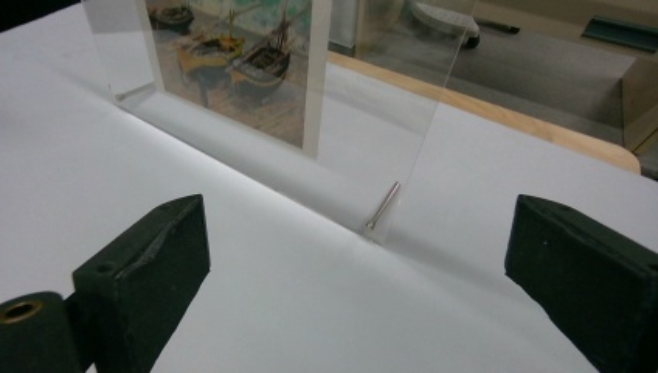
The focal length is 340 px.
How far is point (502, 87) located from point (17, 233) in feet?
5.364

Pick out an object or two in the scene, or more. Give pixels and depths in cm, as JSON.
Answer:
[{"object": "metal support pin", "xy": [382, 207], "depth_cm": 27.1}]

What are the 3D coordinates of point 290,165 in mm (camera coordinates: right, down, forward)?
(-33, -18, 295)

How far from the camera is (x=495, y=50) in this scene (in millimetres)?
1671

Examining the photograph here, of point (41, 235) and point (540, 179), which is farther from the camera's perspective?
point (540, 179)

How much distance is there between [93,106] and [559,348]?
48.3cm

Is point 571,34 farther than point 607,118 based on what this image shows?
No

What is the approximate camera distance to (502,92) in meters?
1.445

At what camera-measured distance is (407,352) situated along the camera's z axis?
22.3cm

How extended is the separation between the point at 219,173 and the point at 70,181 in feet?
0.434

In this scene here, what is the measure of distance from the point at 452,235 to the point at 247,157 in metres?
0.195

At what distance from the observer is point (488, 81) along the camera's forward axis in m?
1.493

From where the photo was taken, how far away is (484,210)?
0.300 meters

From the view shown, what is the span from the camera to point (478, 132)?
36.6 centimetres

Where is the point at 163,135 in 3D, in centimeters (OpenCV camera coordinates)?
(-16.9, -5.1, 34.5)

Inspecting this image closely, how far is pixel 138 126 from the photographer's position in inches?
13.89

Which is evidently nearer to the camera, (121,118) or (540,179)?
(540,179)

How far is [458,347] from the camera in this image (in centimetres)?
22.6
